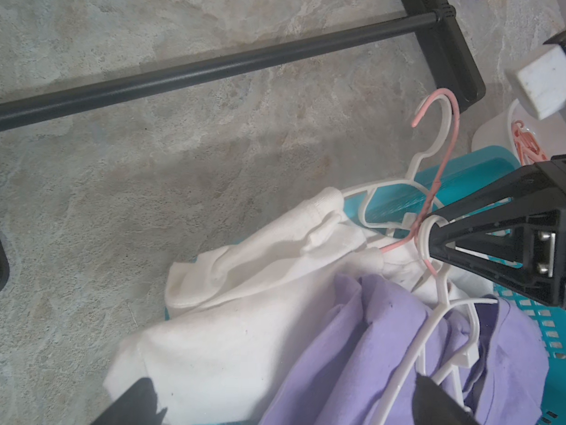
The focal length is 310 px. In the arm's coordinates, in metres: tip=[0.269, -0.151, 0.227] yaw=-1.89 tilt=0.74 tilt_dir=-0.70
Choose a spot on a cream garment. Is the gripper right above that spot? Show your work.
Cream garment: at (249, 302)
Where the gripper would land: (239, 339)
Gap right in the image ≈ 0.005 m
Gap up in the image ≈ 0.019 m
Image right, in the arm's axes = (cos(yaw), sin(yaw)) = (cos(-1.89), sin(-1.89)) = (-0.314, -0.949)
Image up, in the arm's axes = (-sin(yaw), cos(yaw)) = (0.949, -0.314)
Move = gap right · image right + gap up · image up = 0.005 · (-0.314, -0.949) + 0.019 · (0.949, -0.314) = (0.016, -0.011) m
Target = tip + move = (0.269, -0.151) + (0.016, -0.011) = (0.285, -0.162) m
Length of the move = √(0.016² + (-0.011)²) = 0.019 m
Lined up (within 0.02 m)? 0.019 < 0.02, so yes
